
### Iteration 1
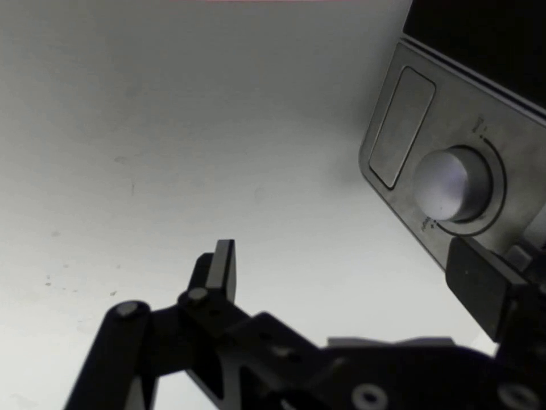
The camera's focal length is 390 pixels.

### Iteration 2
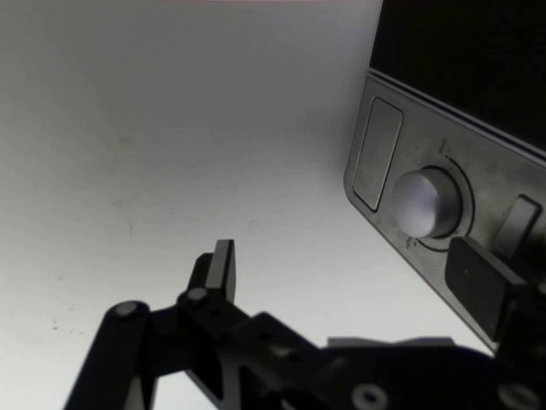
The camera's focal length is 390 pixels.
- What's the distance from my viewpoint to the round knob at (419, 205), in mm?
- 172 mm.
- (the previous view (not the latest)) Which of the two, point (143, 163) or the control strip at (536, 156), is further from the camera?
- Point (143, 163).
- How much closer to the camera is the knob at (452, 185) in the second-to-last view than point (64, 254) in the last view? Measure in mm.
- 66 mm.
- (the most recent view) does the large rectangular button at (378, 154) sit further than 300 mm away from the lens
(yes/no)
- No.
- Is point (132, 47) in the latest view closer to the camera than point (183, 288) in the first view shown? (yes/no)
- Yes.
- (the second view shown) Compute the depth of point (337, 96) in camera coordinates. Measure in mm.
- 231 mm.
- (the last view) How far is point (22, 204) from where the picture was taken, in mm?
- 200 mm.
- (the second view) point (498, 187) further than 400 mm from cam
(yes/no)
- No.
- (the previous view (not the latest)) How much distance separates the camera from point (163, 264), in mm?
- 264 mm.
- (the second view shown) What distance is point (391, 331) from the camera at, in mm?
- 396 mm.
